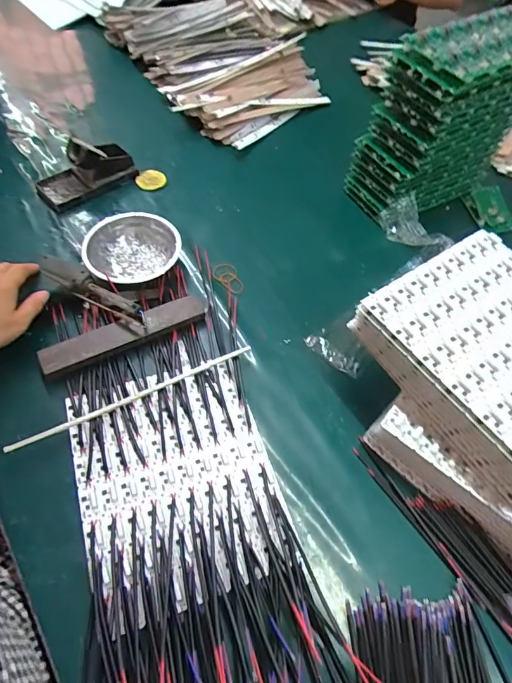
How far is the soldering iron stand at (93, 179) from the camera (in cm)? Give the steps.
Opposite edges: (37, 193), (123, 149)
Physical size: about 15.0 cm
Apparent size = sqrt((123 - 37)^2 + (193 - 149)^2) = 97 px
Focal length: about 420 px
Depth = focal length * physical size / apparent size = 420 * 15.0 / 97 = 64.9 cm
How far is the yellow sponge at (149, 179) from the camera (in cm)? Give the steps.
Opposite edges: (134, 180), (167, 180)
Physical size: about 5.4 cm
Apparent size = 167 - 134 = 33 px
Depth = focal length * physical size / apparent size = 420 * 5.4 / 33 = 68.7 cm
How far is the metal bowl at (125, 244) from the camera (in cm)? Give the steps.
Opposite edges: (81, 248), (181, 248)
Physical size: about 14.0 cm
Apparent size = 181 - 81 = 100 px
Depth = focal length * physical size / apparent size = 420 * 14.0 / 100 = 58.8 cm
